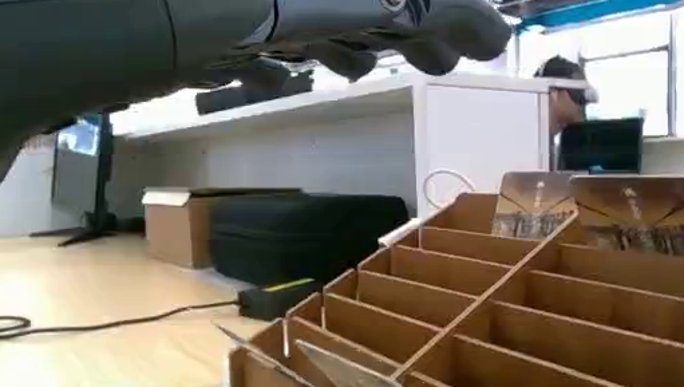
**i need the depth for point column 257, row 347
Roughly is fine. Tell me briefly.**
About 0.28 m from the camera.

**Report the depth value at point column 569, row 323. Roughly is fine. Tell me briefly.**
The camera is 0.21 m from point column 569, row 323.

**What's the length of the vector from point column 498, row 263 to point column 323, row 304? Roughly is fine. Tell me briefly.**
My estimate is 0.09 m.

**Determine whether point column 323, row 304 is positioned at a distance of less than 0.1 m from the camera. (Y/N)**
N

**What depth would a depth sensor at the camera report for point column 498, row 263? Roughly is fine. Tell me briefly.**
I'd estimate 0.27 m.

